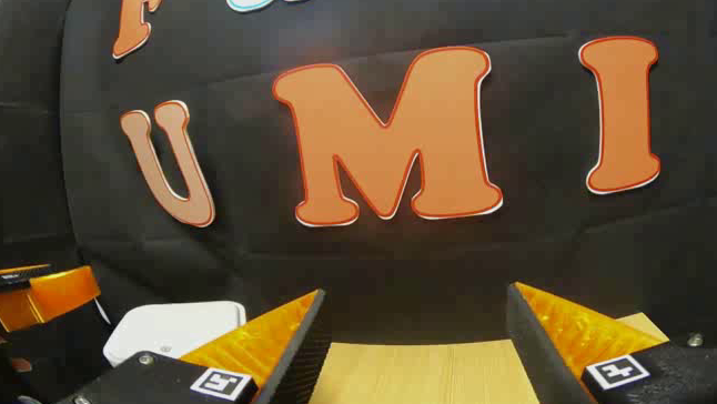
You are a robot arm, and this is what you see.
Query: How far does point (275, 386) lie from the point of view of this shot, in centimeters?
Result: approximately 8.3 centimeters
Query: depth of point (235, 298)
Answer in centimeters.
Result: approximately 74.5 centimeters
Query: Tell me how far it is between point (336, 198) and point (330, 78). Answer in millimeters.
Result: approximately 226 millimeters
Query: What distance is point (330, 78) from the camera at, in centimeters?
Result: approximately 53.6 centimeters
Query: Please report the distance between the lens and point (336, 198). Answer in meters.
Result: approximately 0.604 meters
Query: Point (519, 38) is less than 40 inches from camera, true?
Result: yes
